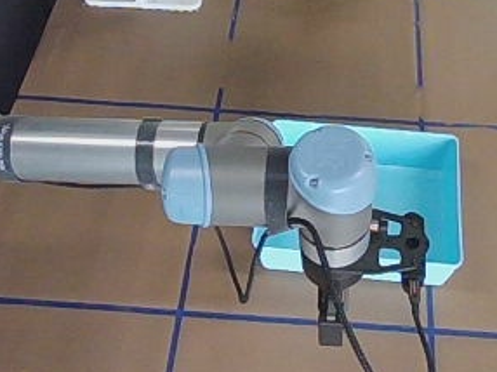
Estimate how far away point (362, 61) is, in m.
1.327
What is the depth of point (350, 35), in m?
1.371
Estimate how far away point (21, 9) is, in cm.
146.8
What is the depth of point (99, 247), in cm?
108.7
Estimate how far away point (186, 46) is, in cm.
135.2
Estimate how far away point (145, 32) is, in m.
1.374
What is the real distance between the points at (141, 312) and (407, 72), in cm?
68.8
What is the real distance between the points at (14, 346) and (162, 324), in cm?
22.7
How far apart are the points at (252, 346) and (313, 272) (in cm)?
37.2
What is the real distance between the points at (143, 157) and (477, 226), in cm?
64.4
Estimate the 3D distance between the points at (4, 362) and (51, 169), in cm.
44.0
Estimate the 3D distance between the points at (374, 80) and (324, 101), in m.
0.117
